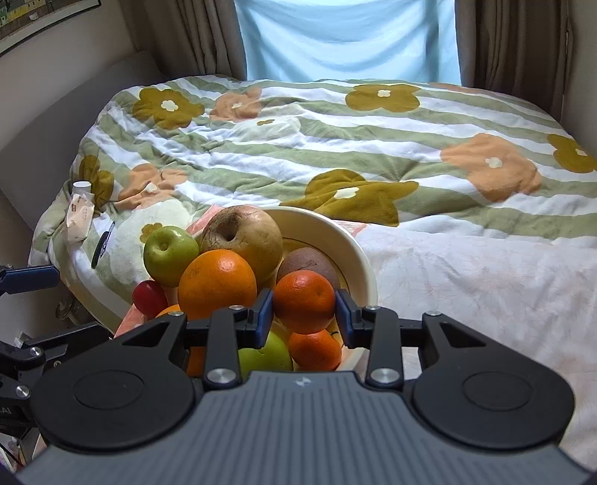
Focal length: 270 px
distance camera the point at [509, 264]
Approximately 21.7 cm
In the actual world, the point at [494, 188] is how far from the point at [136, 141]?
Approximately 114.8 cm
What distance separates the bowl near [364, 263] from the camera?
Approximately 21.4 cm
